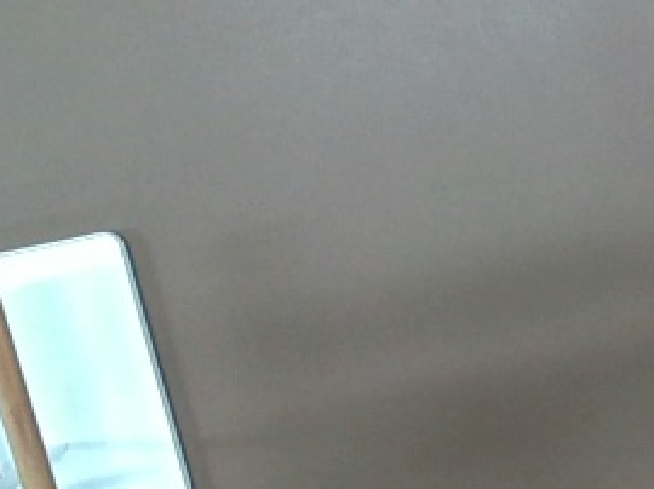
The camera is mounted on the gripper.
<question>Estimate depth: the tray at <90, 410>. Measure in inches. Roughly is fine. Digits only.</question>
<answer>23</answer>
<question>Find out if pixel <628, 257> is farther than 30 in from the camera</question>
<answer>No</answer>
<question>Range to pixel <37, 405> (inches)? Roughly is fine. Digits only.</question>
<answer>23</answer>
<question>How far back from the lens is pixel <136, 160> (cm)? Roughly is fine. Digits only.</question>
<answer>55</answer>
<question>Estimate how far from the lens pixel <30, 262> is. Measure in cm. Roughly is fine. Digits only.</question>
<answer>58</answer>
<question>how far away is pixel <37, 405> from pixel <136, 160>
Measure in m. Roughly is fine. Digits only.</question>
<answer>0.16</answer>
